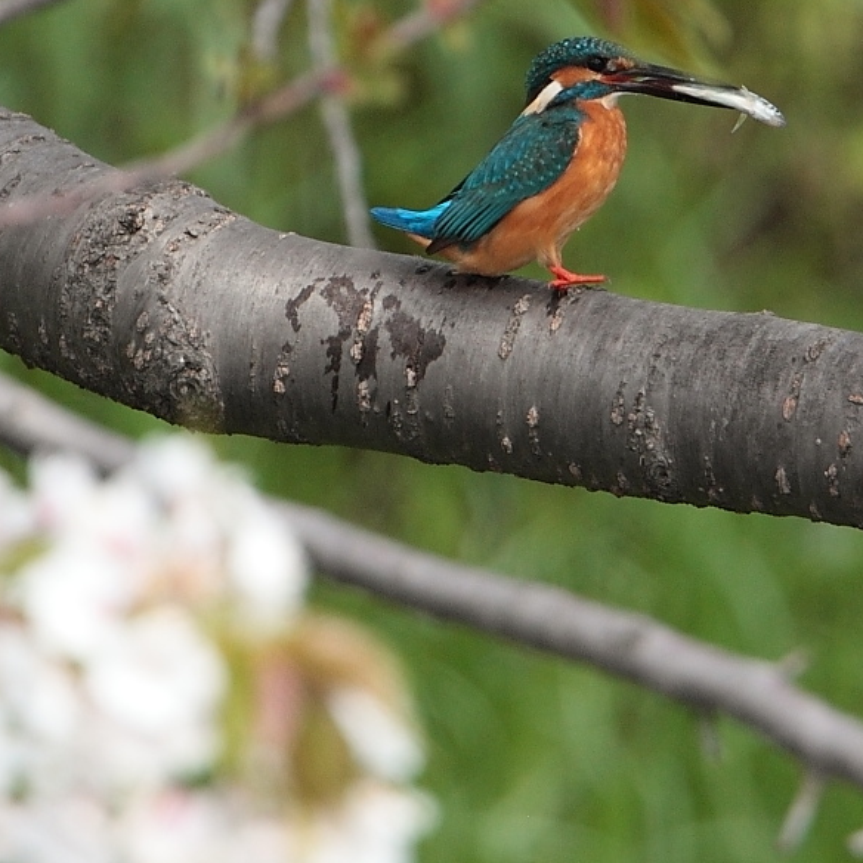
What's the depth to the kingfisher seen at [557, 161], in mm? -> 995 millimetres
